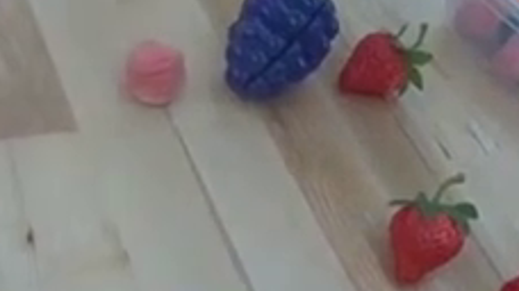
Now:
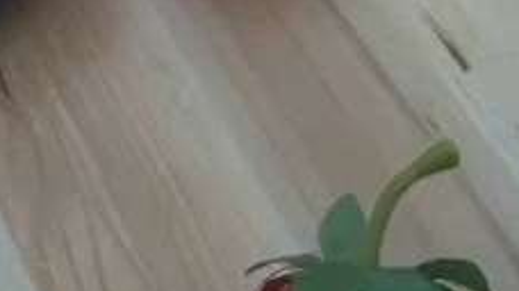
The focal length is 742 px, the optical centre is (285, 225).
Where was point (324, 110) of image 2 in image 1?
[398, 160]
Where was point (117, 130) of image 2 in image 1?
[325, 148]
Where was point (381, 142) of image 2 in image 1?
[418, 175]
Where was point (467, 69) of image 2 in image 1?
[449, 159]
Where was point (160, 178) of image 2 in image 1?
[341, 168]
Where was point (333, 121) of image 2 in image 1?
[401, 164]
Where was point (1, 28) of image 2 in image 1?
[279, 102]
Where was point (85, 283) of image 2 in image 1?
[318, 194]
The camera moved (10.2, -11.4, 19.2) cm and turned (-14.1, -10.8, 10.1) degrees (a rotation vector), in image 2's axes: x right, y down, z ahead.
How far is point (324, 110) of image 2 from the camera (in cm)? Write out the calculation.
Match in image 1: (398, 160)
Lens distortion: small
Corrected for the turn = (398, 160) rotated by (14.1, 10.8, -10.1) degrees = (526, -74)
Disparity in x = 526 - 324 = 202 px
Pixels from centre = 526 - 285 = 241 px
Depth = (focal length * move right - pixels from centre * move ahead) / disparity = (742 * 10.2 - 241 * 19.2) / 202 = (7568.4 - 4627.2) / 202 = 2941.2 / 202 = 14.6 cm
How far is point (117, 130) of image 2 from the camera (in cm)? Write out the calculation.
Match in image 1: (325, 148)
Lens distortion: small
Corrected for the turn = (325, 148) rotated by (14.1, 10.8, -10.1) degrees = (443, -70)
Disparity in x = 443 - 117 = 326 px
Pixels from centre = 443 - 285 = 158 px
Depth = (focal length * move right - pixels from centre * move ahead) / disparity = (742 * 10.2 - 158 * 19.2) / 326 = (7568.4 - 3033.6) / 326 = 4534.8 / 326 = 13.9 cm
